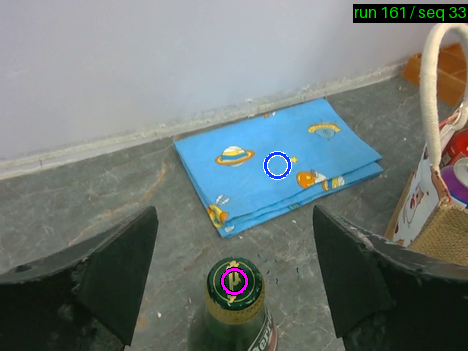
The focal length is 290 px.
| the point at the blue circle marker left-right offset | right by 61 mm |
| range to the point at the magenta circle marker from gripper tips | 36 mm |
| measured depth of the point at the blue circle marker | 416 mm |
